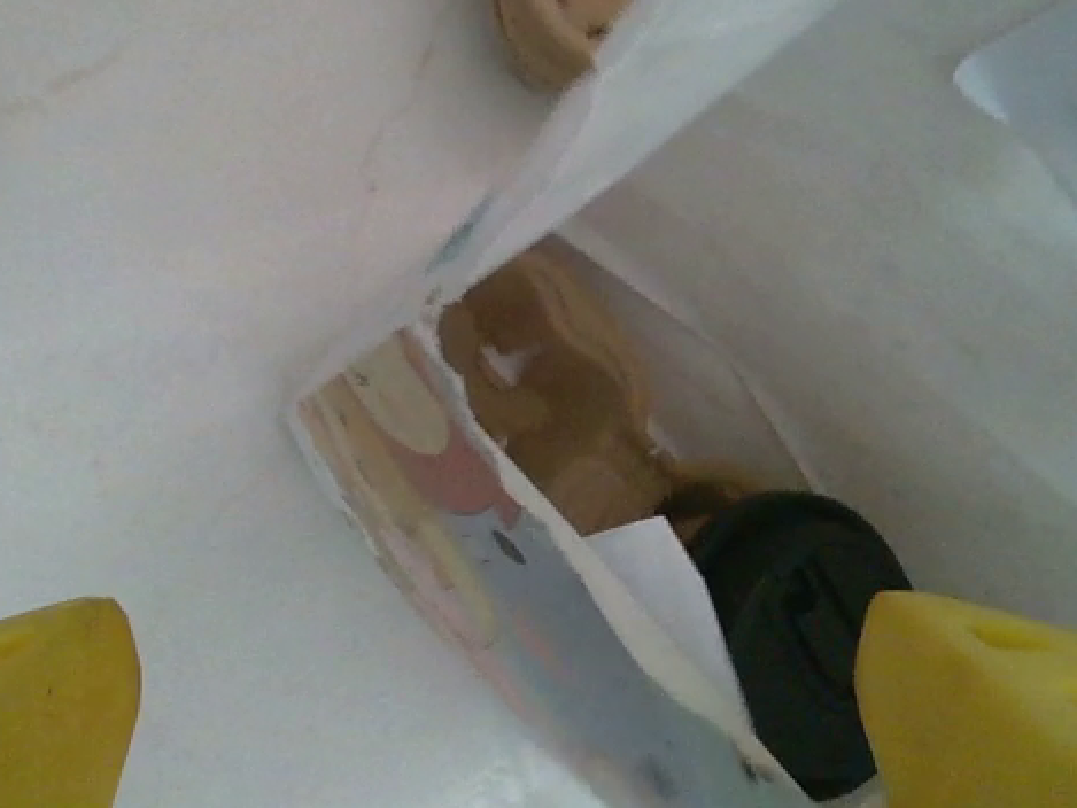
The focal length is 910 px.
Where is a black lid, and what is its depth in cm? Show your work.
Position in the image: (793, 570)
Endpoints: (773, 495), (874, 771)
Apparent span = √((874 − 773)² + (771 − 495)²) = 294 px
Physical span ≈ 8.1 cm
Depth = focal length × physical span / apparent span = 910 × 8.1 / 294 = 25.1 cm
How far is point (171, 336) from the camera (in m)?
0.33
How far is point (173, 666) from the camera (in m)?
0.31
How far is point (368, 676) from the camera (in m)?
0.33
